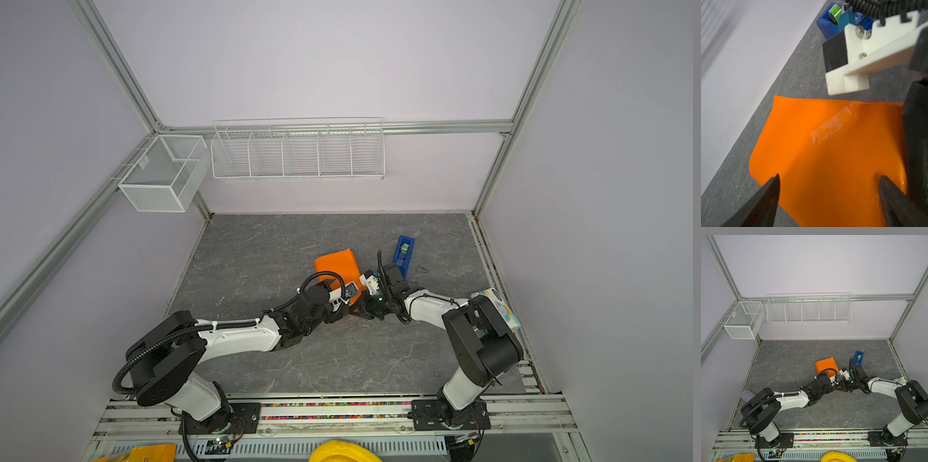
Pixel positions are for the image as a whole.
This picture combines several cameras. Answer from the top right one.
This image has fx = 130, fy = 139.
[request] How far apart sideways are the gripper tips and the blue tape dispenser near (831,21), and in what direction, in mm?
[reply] right: 15 millimeters
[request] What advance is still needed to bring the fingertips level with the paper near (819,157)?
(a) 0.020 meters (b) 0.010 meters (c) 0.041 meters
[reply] c
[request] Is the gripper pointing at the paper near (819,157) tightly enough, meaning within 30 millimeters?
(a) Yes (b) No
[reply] a
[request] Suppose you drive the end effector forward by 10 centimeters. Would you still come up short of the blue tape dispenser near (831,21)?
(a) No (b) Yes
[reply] b
